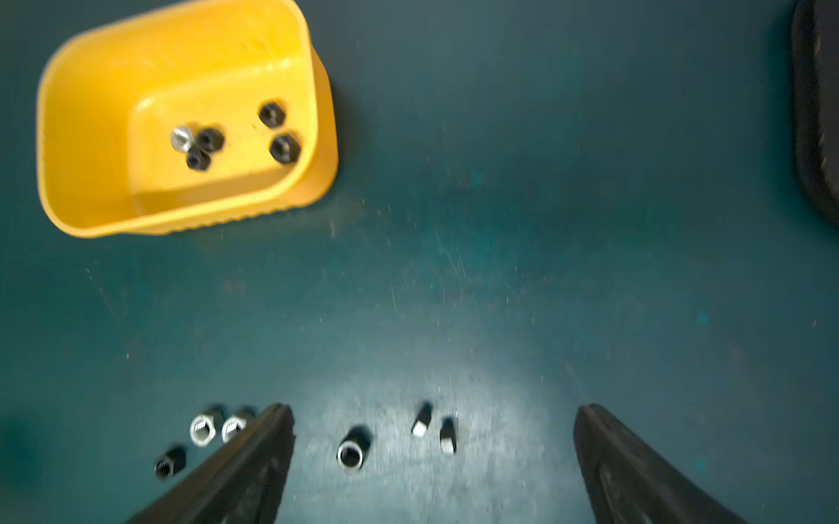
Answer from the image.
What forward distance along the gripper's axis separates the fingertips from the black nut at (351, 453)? Around 9.2 centimeters.
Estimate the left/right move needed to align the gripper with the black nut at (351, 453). Left 6.7 centimeters.
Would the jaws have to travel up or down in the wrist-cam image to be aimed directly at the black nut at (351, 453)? Down.
